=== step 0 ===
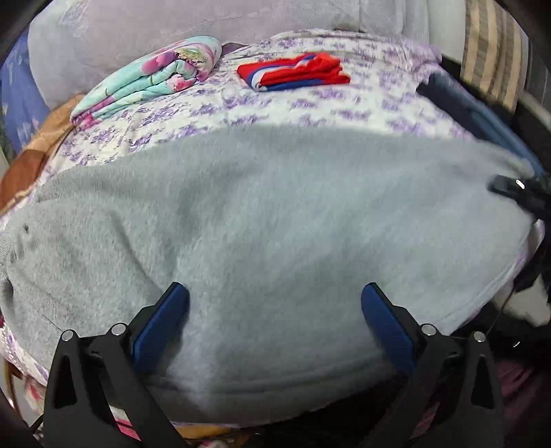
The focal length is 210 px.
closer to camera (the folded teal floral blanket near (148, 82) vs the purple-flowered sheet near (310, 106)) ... The purple-flowered sheet.
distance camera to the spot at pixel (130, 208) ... 11.7 cm.
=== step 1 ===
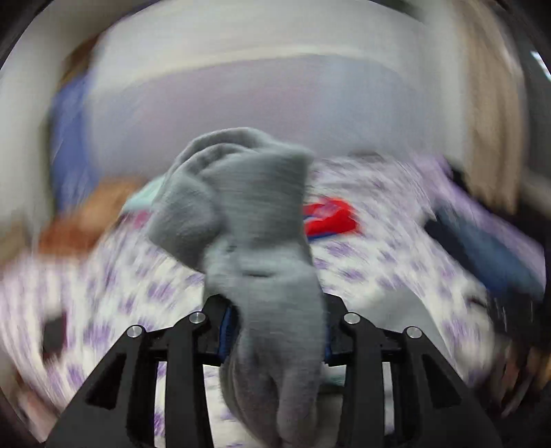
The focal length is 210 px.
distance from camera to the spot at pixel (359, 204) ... 72.4 cm.
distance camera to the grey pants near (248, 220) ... 9.3 cm.
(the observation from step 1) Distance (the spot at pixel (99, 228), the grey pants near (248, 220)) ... 69.7 cm.
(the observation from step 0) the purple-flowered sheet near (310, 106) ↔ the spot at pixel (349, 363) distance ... 31.9 cm.
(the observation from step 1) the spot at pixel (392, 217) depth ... 61.9 cm.
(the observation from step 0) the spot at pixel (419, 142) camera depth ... 17.1 cm.
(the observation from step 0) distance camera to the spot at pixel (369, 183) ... 14.6 cm.
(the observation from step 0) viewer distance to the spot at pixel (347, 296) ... 10.6 cm.
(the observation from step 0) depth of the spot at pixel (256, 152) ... 16.7 cm.
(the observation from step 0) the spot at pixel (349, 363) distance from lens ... 8.2 cm.
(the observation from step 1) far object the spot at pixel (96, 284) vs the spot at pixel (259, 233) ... The spot at pixel (96, 284).
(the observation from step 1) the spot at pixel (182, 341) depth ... 6.0 cm.
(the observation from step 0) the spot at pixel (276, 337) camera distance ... 9.2 cm.
